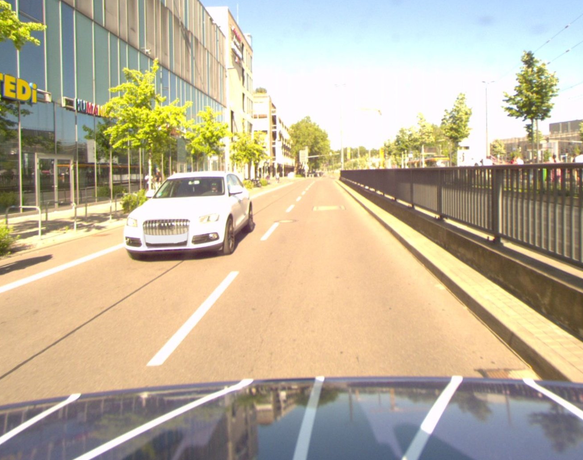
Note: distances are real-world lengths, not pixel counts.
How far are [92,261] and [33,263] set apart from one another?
1279 mm

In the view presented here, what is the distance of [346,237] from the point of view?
9.98 meters

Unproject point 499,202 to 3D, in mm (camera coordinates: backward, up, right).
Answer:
(-4763, 338, 2530)

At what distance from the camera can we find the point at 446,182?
22.5 ft

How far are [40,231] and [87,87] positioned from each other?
9.34m

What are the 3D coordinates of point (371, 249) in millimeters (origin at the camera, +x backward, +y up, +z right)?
(-8388, -387, 1663)

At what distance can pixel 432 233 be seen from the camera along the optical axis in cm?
732

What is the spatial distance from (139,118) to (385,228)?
11.4 metres

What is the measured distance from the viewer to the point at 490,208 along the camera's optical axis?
16.3ft

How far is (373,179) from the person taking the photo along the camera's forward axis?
17786mm

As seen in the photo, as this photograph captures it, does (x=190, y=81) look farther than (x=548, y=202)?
Yes

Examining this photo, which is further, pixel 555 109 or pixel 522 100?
pixel 522 100

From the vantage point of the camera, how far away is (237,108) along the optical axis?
50.8m

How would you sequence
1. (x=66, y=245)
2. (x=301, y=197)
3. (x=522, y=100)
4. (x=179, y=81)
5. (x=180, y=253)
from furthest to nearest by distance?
(x=179, y=81) > (x=301, y=197) > (x=522, y=100) > (x=66, y=245) > (x=180, y=253)

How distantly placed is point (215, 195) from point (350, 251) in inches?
130

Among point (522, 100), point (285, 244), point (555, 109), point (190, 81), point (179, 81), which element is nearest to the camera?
point (285, 244)

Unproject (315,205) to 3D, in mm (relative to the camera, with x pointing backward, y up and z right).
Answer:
(-19075, 1215, 1194)

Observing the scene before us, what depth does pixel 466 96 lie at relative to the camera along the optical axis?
26186mm

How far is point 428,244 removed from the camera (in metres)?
7.66

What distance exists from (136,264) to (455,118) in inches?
988

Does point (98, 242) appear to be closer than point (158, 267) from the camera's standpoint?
No

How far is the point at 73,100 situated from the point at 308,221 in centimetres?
1284

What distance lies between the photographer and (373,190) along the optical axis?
57.6 ft
